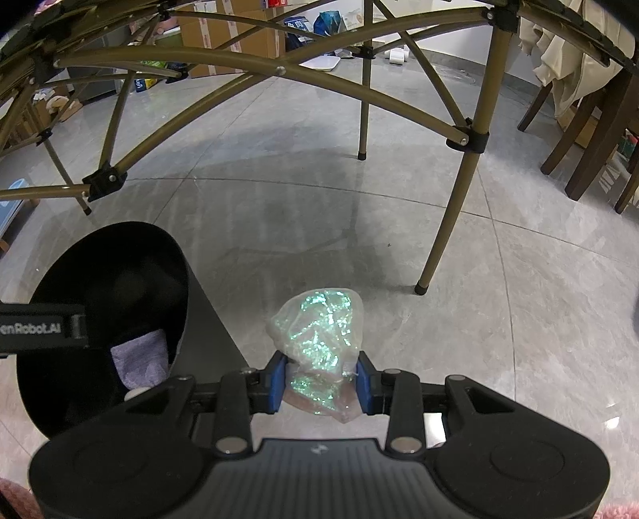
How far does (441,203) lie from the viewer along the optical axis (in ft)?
2.161

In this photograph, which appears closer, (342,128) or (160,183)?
(160,183)

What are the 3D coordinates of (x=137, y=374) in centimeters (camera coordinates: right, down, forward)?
(-27.8, 13.1, 37.6)

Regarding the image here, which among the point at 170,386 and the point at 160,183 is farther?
the point at 160,183

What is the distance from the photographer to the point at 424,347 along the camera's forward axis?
471 mm

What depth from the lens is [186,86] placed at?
1.230m

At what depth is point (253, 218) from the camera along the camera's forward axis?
0.628 m

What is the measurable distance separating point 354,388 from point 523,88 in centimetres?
233.3

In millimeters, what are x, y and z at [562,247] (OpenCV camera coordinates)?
(648, -108, 595)

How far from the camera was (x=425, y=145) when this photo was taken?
806 millimetres

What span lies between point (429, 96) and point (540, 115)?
0.804 meters

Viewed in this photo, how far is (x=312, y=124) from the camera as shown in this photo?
86.4cm

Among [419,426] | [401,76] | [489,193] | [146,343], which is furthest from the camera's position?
[401,76]

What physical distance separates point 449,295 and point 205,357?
452 mm

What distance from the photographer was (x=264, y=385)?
96 millimetres

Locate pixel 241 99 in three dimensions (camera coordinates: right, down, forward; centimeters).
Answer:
(-33.2, -78.9, 102.7)

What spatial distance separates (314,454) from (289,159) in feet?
2.612

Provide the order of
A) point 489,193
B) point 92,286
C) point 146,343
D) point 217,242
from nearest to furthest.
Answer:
point 92,286, point 146,343, point 217,242, point 489,193

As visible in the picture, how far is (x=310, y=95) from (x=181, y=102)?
62.7cm

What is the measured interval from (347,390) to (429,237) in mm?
544

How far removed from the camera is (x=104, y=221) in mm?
652

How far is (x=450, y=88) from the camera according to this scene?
1170 mm

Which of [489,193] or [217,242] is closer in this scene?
[217,242]
